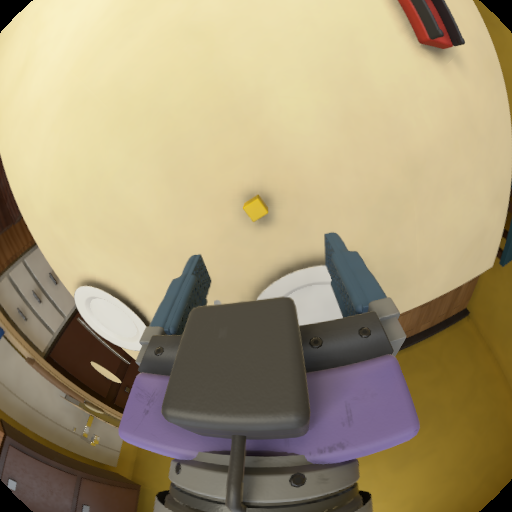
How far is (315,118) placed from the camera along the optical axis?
21.8 cm

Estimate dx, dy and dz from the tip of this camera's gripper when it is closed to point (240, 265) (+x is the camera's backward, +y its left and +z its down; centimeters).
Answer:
(-18.6, 3.2, 1.4)

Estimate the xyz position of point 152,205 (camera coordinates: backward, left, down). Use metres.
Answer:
(-0.287, 0.163, -0.079)

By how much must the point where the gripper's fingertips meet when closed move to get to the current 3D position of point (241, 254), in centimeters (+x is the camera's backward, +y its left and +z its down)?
(-17.4, 3.0, -0.5)

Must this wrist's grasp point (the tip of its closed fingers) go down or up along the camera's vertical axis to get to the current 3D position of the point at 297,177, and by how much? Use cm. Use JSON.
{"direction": "up", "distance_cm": 11.0}

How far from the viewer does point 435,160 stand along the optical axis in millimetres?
223

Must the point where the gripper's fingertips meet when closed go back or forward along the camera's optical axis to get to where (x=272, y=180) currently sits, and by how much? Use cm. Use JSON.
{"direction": "forward", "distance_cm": 10.9}

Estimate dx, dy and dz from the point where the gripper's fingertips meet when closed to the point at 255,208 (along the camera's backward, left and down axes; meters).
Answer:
(-0.109, 0.007, -0.065)

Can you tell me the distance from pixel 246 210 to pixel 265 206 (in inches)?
1.05

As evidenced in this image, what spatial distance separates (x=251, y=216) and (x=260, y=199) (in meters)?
0.026

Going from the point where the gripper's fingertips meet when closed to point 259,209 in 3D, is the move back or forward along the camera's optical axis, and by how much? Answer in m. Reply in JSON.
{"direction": "forward", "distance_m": 0.110}

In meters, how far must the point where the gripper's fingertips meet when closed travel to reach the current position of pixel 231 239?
0.168

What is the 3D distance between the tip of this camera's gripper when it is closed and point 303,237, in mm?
172

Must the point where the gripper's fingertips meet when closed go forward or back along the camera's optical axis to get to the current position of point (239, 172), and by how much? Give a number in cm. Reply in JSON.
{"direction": "forward", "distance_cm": 10.4}

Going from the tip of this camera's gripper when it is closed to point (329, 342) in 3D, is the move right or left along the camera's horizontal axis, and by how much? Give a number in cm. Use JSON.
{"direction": "right", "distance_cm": 1.8}

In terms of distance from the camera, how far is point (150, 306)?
411mm

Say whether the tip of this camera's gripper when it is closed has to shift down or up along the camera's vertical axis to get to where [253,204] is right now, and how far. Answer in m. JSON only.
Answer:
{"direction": "up", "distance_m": 0.070}

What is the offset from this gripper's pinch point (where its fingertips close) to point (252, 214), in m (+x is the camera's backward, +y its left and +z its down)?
(-0.114, 0.011, -0.058)

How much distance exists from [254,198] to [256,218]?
27mm

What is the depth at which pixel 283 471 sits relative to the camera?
0.028 meters
